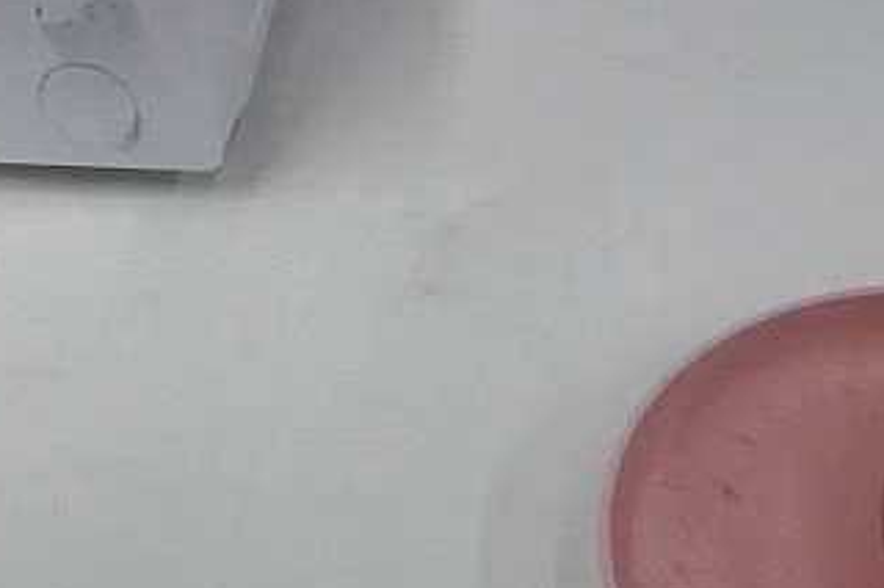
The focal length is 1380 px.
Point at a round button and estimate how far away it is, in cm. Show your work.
Location: (87, 100)
Opposite edges: (42, 104), (133, 104)
Size in the image = 133 - 42 = 91 px
Physical size ≈ 3.3 cm
Distance from the camera = focal length · physical size / size in the image = 1380 · 3.3 / 91 = 50.0 cm
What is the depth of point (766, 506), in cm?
42.5
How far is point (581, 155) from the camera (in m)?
0.534
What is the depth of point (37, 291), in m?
0.503
